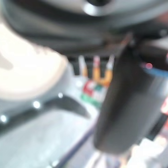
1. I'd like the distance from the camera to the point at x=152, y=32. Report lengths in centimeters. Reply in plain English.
The point at x=152, y=32 has a depth from the camera of 4.3 cm.
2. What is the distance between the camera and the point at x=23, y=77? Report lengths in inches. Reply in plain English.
From the viewpoint of this photo, the point at x=23, y=77 is 8.7 in away.
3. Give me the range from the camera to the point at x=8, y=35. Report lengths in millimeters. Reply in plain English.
The distance between the lens and the point at x=8, y=35 is 173 mm.
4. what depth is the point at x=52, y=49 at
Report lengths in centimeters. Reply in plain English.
Looking through the camera, the point at x=52, y=49 is about 6.8 cm away.
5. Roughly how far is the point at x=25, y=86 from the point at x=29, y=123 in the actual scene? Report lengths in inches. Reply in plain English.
Between the point at x=25, y=86 and the point at x=29, y=123, the distance is 4.7 in.
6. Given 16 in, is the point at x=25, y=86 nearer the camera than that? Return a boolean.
true
